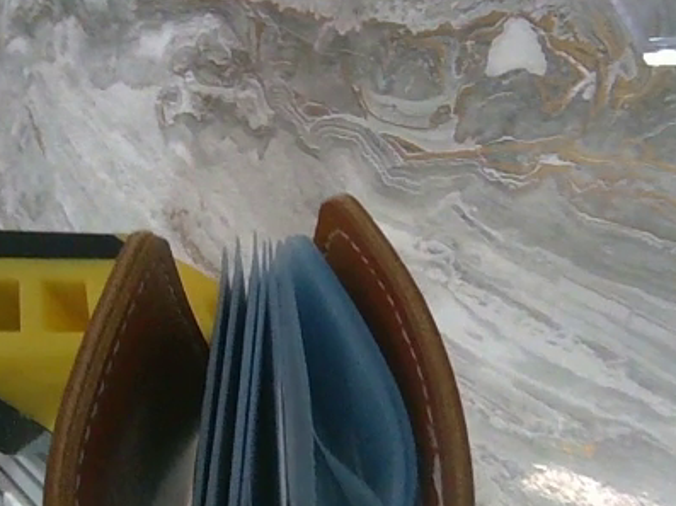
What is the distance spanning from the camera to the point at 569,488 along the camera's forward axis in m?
0.211

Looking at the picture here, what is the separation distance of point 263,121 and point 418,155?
0.306 ft

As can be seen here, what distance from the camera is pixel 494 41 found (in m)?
0.221

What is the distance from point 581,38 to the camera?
200 mm

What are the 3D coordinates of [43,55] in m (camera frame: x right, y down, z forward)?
(-0.214, -0.143, 0.487)

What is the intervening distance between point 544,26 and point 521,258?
0.234ft

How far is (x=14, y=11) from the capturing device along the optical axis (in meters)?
0.519

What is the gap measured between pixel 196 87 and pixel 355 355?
290 millimetres

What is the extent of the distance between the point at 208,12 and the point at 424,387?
0.297m

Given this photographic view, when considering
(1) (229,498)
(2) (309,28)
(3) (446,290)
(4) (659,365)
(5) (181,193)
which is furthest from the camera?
(5) (181,193)

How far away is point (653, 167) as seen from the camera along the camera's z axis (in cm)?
18.8

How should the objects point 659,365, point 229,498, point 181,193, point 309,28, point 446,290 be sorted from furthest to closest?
1. point 181,193
2. point 309,28
3. point 446,290
4. point 659,365
5. point 229,498

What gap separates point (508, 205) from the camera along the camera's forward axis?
0.726 feet

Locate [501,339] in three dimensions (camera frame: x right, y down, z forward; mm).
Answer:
(56, 30, 227)

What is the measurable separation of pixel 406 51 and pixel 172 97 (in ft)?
0.539

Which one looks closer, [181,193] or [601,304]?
[601,304]

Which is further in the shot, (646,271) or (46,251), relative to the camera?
(646,271)

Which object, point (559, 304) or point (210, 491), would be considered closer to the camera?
point (210, 491)

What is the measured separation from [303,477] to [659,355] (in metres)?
0.148

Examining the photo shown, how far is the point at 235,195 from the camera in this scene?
1.081ft

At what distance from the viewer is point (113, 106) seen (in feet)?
1.362

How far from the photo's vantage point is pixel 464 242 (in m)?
0.235

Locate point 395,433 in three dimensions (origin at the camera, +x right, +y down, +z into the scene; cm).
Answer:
(0.7, 2.2, 8.0)
